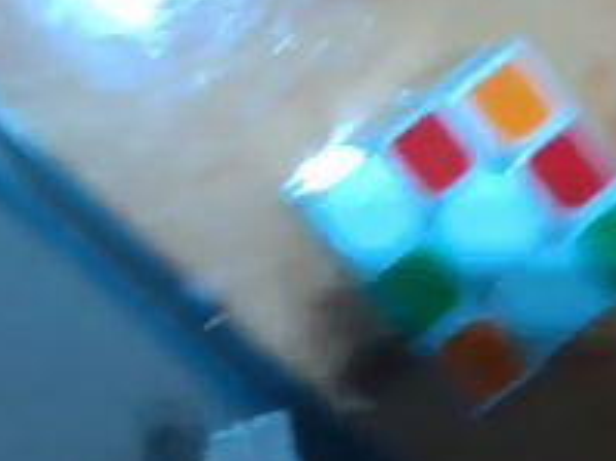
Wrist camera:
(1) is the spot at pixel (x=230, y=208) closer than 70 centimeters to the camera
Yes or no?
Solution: Yes.
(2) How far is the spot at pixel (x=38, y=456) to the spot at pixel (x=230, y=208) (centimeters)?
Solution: approx 7.3 centimeters
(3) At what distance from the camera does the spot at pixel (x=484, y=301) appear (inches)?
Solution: Approximately 11.0 inches.
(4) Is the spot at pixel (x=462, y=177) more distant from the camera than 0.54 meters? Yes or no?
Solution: No.
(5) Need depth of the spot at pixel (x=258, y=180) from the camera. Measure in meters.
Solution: It's roughly 0.331 meters from the lens.
